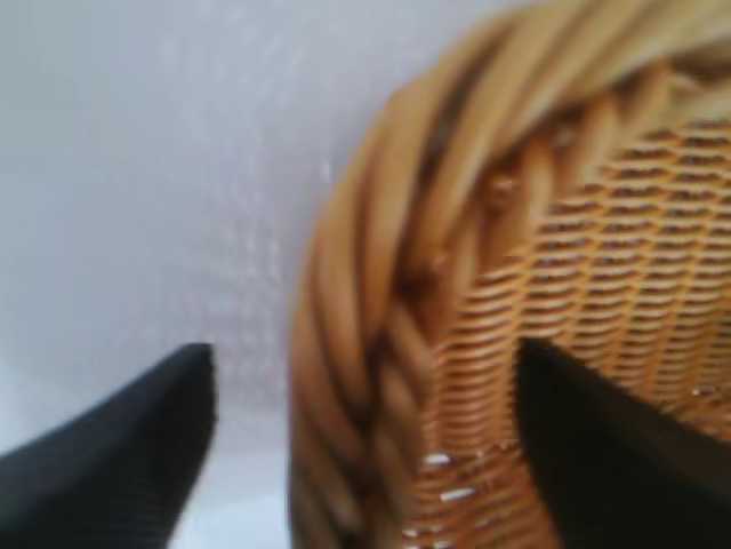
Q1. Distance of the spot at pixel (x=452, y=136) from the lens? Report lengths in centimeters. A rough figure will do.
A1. 14 centimeters

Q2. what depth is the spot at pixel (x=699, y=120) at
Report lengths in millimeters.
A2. 159 millimeters

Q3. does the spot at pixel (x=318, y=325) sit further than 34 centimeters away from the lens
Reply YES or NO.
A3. NO

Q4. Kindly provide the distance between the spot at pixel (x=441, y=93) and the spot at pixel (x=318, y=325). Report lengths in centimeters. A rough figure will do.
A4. 7 centimeters

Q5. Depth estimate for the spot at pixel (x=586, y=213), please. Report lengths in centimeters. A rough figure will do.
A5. 16 centimeters

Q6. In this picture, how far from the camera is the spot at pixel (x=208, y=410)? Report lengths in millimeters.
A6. 119 millimeters

